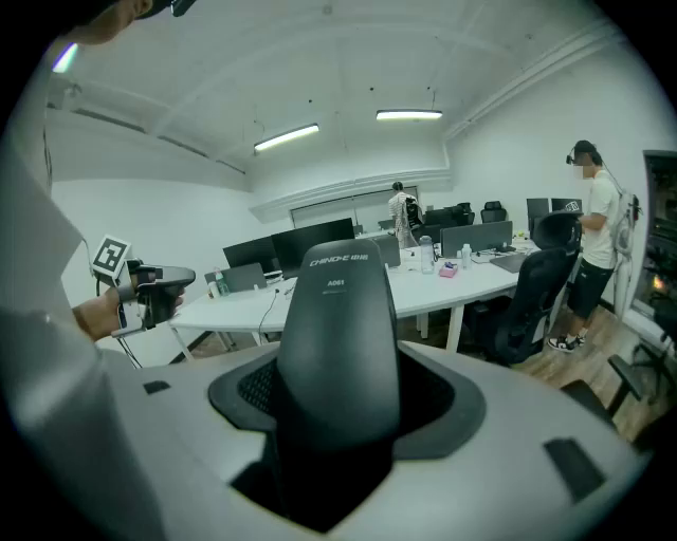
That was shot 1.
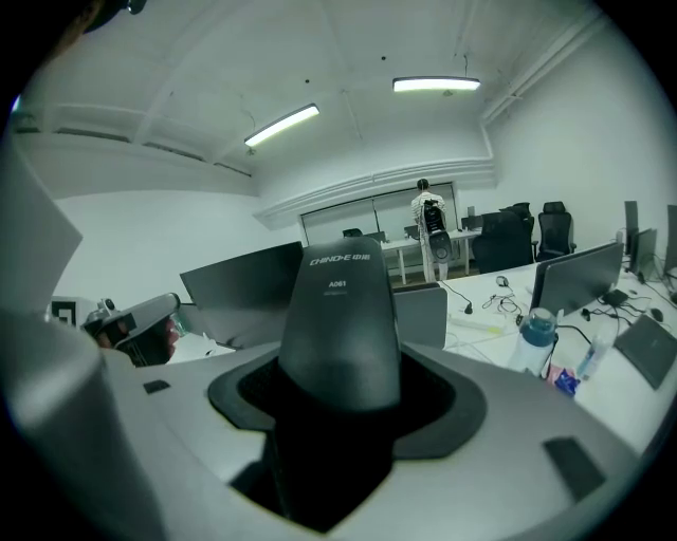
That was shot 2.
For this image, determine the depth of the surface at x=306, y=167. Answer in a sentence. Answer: The surface at x=306, y=167 is at a depth of 3.19 m.
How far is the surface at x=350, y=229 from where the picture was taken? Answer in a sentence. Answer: Along the camera's viewing axis, the surface at x=350, y=229 is 2.46 m out.
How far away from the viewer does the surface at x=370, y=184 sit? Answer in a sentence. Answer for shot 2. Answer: Measured from the camera, the surface at x=370, y=184 is 2.95 m away.
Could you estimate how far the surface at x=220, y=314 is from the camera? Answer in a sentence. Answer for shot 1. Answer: Measured from the camera, the surface at x=220, y=314 is 1.02 m away.
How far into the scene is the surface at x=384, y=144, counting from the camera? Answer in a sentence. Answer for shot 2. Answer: The z-distance from the camera to the surface at x=384, y=144 is 2.69 m.
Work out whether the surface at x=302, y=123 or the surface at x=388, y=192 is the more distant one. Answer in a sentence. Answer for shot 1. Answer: From the camera's viewpoint, the farther of the surface at x=302, y=123 and the surface at x=388, y=192 is the surface at x=388, y=192.
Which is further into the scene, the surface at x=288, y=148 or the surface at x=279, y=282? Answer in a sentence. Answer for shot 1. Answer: Looking at the surface at x=288, y=148 and the surface at x=279, y=282, the one further back is the surface at x=288, y=148.
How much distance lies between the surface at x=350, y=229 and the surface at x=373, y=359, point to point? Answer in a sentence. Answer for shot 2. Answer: The actual distance between the surface at x=350, y=229 and the surface at x=373, y=359 is close to 2.46 m.
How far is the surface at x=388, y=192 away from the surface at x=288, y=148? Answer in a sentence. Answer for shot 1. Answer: The straight-line distance between the surface at x=388, y=192 and the surface at x=288, y=148 is 2.88 m.
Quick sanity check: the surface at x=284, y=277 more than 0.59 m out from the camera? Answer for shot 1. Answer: yes
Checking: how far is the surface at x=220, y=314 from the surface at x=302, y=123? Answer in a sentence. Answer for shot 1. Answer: The 3D distance between the surface at x=220, y=314 and the surface at x=302, y=123 comes to 3.65 m.
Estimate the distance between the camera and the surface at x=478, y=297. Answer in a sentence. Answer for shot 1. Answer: The distance between the lens and the surface at x=478, y=297 is 0.69 m.
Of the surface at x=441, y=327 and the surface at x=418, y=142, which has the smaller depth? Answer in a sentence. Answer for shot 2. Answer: Measured from the camera, the closer of the surface at x=441, y=327 and the surface at x=418, y=142 is the surface at x=441, y=327.
